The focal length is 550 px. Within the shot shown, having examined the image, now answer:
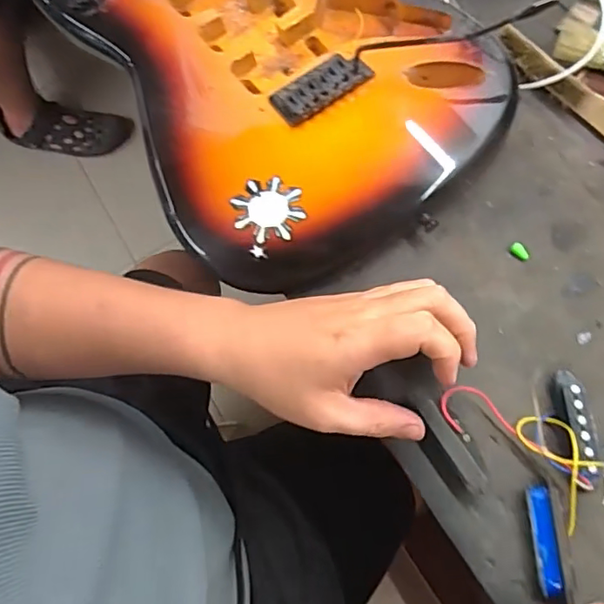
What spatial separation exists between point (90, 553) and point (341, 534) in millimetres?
295

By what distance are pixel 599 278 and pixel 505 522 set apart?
0.651 ft

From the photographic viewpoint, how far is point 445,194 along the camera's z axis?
43.2cm

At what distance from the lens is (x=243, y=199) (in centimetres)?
43.0

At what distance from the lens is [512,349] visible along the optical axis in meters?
0.405

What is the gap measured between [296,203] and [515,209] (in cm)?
18.3

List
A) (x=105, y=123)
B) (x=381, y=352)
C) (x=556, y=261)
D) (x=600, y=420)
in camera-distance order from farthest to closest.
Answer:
1. (x=105, y=123)
2. (x=556, y=261)
3. (x=600, y=420)
4. (x=381, y=352)

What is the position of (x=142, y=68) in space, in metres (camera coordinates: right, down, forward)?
(-0.134, -0.205, 0.488)

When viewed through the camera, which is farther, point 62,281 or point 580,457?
point 62,281

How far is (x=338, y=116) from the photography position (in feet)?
1.461

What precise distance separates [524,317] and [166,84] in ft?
1.151

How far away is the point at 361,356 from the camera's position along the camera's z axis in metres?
0.335

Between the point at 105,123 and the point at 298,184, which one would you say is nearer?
the point at 298,184

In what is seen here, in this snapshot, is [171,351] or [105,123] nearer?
[171,351]

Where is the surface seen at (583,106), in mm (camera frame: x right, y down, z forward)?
(249, -174, 447)

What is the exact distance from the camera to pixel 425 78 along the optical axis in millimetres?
460

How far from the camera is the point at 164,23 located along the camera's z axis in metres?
0.495

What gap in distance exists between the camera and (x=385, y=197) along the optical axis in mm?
419

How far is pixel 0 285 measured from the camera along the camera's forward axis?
42.3 centimetres

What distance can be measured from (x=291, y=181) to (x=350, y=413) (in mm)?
184

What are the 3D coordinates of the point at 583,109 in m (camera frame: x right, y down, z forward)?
(0.249, -0.171, 0.448)

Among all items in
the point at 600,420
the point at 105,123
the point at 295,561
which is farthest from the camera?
the point at 105,123

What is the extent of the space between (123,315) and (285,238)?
126 millimetres
